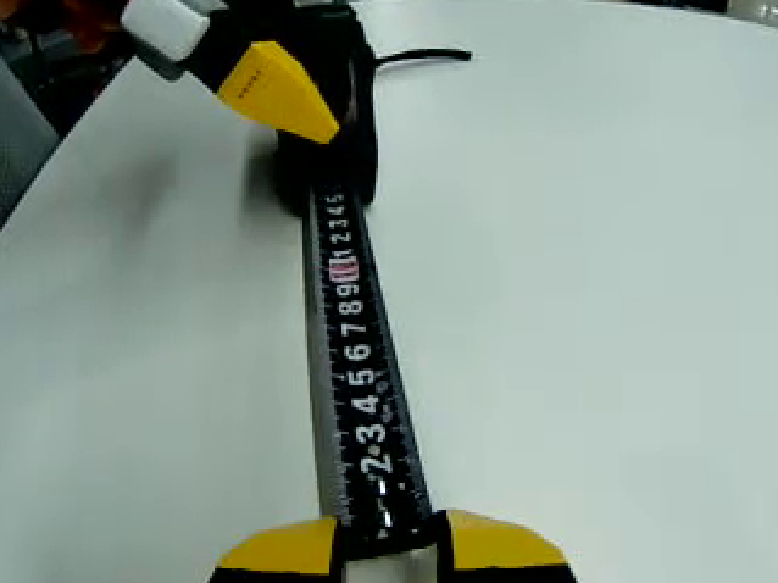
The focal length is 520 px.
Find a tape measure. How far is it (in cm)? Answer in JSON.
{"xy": [369, 452], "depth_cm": 12.8}
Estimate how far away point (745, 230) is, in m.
0.227
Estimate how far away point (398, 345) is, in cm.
18.1
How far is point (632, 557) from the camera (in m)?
0.120
